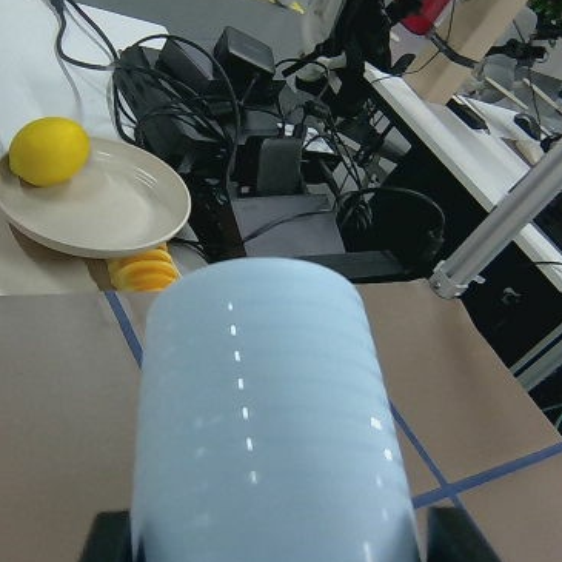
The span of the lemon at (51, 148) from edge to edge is 8 cm.
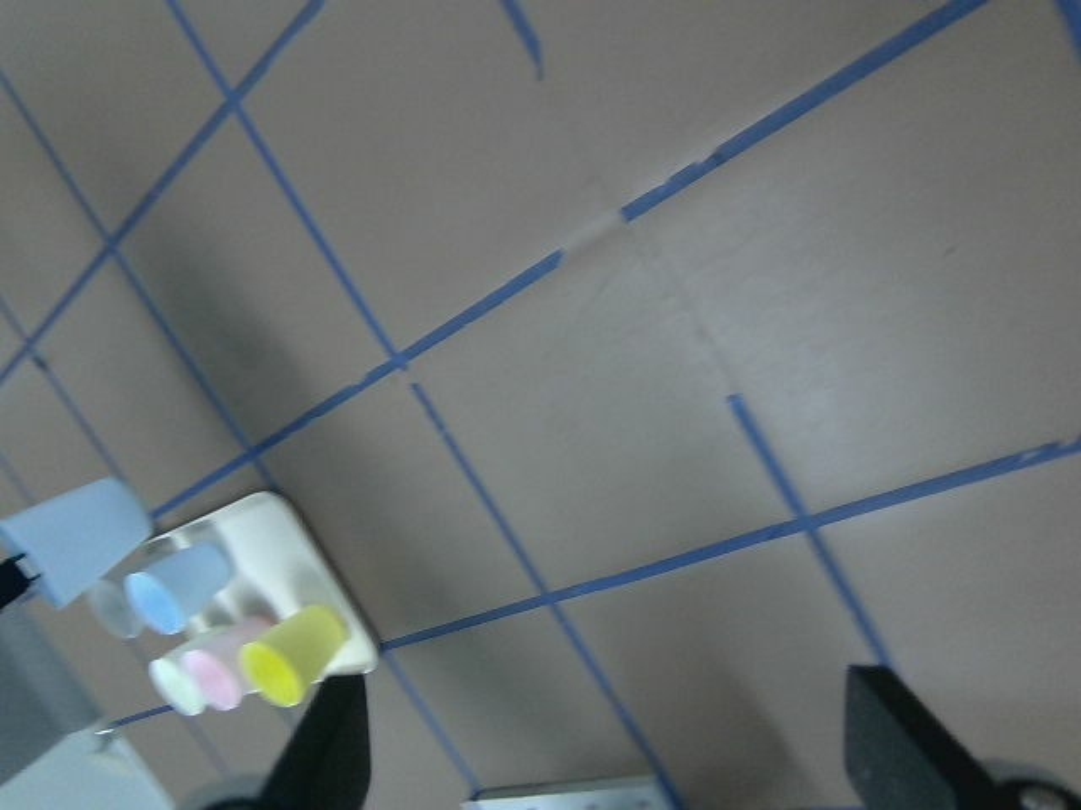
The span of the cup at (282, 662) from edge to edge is 7 cm.
